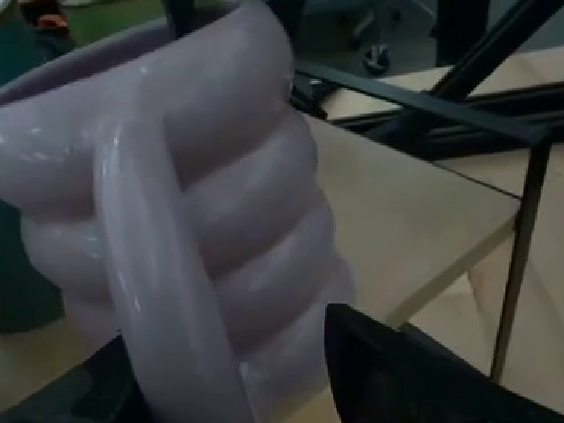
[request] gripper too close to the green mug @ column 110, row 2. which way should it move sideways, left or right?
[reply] Right
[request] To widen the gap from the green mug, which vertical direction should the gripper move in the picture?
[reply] Down
